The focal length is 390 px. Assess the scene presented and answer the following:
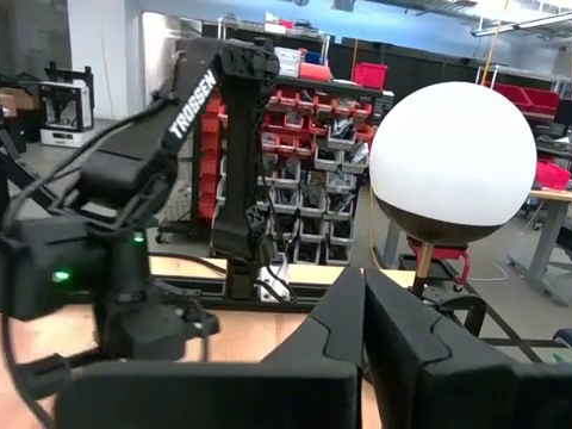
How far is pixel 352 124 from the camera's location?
2.17 m

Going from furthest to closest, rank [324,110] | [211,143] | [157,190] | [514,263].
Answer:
[514,263], [211,143], [324,110], [157,190]

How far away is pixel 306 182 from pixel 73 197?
1959mm

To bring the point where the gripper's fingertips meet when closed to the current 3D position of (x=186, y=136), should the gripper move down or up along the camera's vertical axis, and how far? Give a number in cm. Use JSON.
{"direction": "up", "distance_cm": 10.3}

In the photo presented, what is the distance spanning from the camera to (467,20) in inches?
176.77

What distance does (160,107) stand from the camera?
41.7cm

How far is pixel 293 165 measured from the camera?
2.26m

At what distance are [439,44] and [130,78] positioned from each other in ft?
12.60

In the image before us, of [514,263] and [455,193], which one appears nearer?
[455,193]

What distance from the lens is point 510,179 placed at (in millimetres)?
400

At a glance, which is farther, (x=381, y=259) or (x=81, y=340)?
(x=381, y=259)

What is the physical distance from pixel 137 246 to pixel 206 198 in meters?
2.29

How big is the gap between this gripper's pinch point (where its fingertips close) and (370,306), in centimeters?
2.4

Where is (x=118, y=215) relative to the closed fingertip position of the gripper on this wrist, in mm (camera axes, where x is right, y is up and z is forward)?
(-170, 18, 253)

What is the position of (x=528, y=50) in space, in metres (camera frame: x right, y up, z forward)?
(3.020, 2.045, 4.509)

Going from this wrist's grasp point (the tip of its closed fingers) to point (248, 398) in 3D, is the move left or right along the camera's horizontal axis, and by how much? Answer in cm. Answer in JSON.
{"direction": "left", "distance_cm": 2.4}

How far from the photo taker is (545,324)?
7.230ft

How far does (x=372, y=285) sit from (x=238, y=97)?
0.49 m

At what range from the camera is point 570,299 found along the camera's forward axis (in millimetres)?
2430

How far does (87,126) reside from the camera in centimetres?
499.1

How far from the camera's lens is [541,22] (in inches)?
166.93

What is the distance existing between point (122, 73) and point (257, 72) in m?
5.14

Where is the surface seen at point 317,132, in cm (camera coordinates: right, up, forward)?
(18.5, 46.6, 219.9)

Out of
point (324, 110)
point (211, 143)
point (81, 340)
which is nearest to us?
point (81, 340)

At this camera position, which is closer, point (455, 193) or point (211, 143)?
point (455, 193)

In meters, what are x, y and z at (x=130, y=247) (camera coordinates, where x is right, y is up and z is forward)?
(-0.144, -0.031, 0.375)

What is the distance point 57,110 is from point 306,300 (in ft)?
16.85
